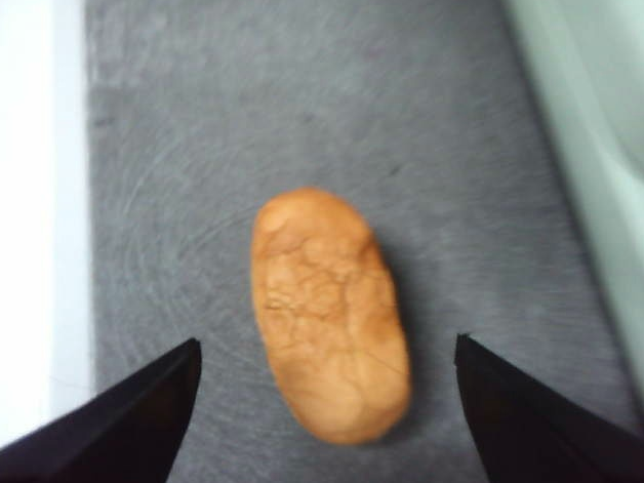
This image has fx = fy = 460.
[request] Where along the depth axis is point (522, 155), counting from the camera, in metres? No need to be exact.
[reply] 0.22
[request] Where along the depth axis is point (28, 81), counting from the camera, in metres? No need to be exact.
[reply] 0.23
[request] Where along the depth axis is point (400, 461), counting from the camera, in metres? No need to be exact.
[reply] 0.18
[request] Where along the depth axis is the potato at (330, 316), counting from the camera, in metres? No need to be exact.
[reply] 0.15
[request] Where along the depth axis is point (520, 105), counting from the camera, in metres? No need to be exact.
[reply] 0.23
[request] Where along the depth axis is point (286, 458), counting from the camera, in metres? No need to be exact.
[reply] 0.18
